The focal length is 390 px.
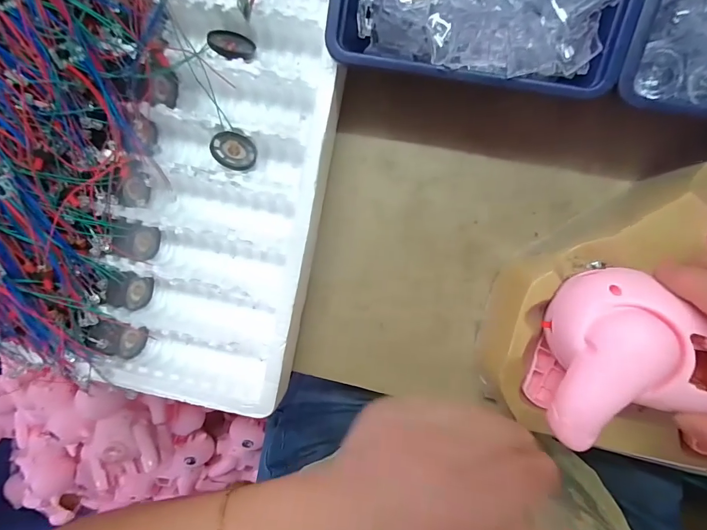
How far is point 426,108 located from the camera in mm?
246

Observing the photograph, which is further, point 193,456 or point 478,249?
point 193,456

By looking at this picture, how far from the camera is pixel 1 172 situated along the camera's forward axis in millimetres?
214

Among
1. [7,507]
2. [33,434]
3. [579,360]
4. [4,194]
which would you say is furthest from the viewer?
[7,507]

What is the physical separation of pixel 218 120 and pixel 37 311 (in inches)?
6.41

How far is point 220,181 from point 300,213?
0.053 meters

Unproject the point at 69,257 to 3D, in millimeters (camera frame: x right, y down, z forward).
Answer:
(-173, -5, 235)

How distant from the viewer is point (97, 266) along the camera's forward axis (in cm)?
24.6

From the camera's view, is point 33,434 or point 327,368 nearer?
point 327,368

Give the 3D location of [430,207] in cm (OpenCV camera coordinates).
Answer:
(5.1, -3.8, 25.6)

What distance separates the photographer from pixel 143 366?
0.259m

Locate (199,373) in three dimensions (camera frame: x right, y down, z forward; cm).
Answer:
(-10.2, 7.2, 25.7)

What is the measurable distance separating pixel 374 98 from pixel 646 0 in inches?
5.53

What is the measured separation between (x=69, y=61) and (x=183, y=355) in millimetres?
187

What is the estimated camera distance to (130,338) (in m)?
0.263

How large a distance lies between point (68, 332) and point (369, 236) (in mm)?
201

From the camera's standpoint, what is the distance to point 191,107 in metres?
0.253

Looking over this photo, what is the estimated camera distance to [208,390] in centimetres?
24.8

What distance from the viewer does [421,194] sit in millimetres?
255

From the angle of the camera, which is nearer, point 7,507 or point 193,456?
point 193,456

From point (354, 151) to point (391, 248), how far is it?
6.8 cm

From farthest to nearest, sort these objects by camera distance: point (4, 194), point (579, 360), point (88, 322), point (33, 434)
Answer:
point (33, 434), point (88, 322), point (4, 194), point (579, 360)

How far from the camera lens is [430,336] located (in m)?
0.267
